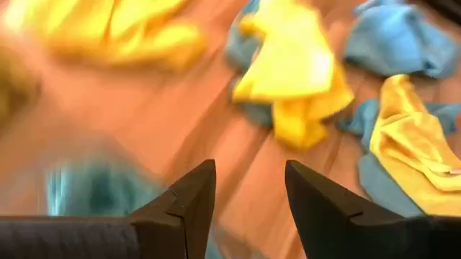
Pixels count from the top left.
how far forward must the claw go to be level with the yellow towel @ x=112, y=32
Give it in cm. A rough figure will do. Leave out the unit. 22
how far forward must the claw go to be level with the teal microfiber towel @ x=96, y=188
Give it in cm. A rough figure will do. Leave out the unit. 12
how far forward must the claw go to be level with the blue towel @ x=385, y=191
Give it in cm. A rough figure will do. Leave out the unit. 17
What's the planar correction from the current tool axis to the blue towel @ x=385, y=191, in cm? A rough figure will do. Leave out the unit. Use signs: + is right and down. (+19, +12)
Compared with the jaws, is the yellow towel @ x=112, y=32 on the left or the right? left
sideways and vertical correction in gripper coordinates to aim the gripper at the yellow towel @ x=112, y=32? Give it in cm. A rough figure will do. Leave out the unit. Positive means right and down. (-16, -7)
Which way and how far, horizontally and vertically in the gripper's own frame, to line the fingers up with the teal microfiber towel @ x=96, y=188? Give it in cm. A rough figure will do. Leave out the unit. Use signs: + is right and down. (-16, +9)
